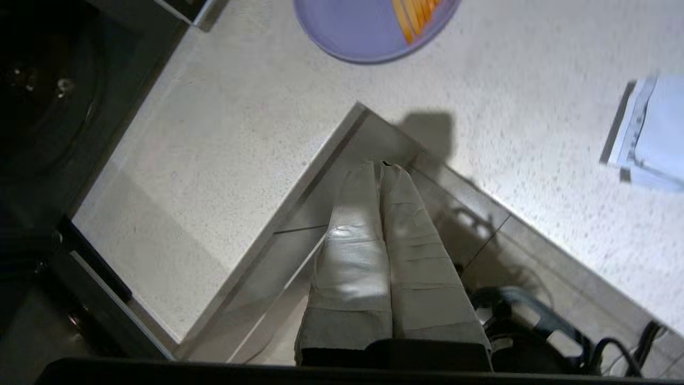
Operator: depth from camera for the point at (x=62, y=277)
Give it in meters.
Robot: 0.513
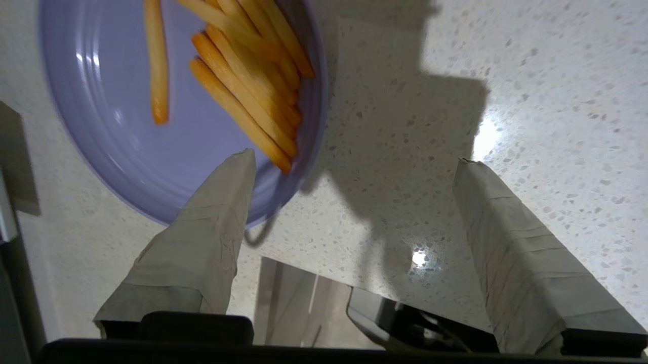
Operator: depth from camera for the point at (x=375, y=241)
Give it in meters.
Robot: 0.230
